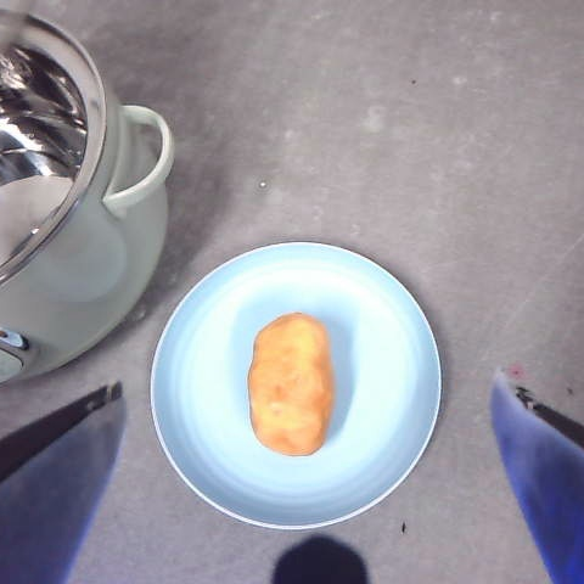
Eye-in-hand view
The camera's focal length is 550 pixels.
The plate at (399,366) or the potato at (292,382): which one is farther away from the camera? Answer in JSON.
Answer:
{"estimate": "plate"}
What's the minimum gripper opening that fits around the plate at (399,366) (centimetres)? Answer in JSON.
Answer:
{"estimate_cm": 19.9}
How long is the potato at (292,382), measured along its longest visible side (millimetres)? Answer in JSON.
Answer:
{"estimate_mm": 91}
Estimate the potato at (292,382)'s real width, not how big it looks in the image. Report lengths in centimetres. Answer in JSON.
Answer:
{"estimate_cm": 5.4}
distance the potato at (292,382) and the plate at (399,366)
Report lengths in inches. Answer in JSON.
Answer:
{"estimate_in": 3.6}
